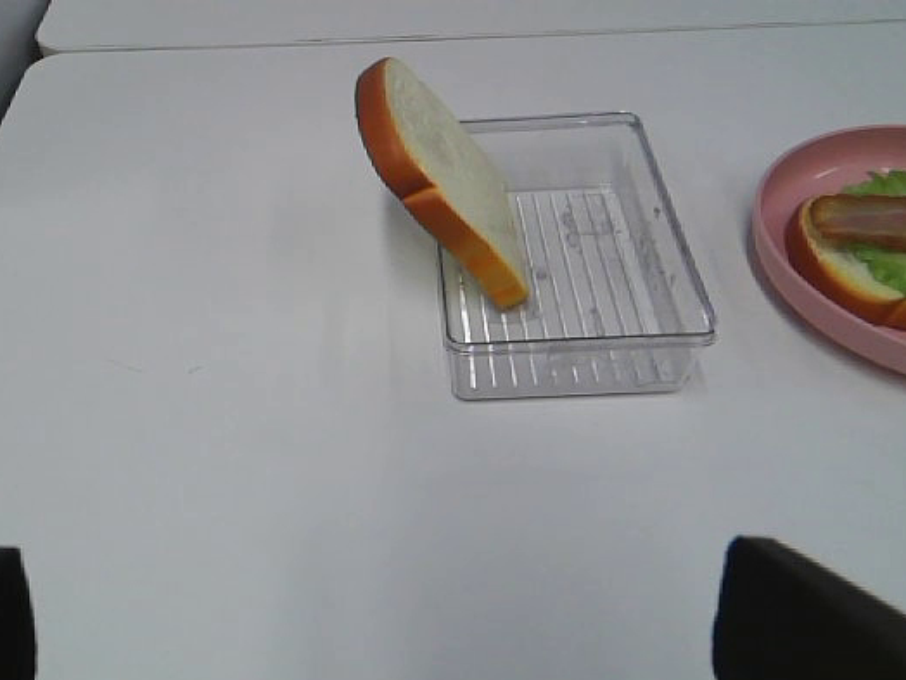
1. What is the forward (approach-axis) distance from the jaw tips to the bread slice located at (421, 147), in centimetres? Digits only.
34.7
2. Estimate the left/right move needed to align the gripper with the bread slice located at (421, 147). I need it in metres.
0.029 right
